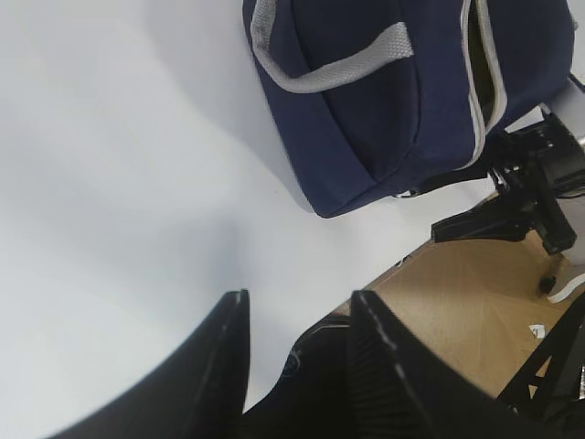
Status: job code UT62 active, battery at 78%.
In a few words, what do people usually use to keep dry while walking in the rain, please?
An umbrella or raincoat
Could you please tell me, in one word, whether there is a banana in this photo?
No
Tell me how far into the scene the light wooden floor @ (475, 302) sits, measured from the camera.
142.1 cm
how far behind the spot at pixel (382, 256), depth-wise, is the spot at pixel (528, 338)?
98.4 cm
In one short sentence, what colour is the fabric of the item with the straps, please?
The fabric is navy blue.
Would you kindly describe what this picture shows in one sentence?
A navy fabric item with grey straps lies on a white surface, with black gripper fingers at the bottom, another black gripper at the right and a light brown floor below.
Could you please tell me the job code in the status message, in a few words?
The job code is UT62.
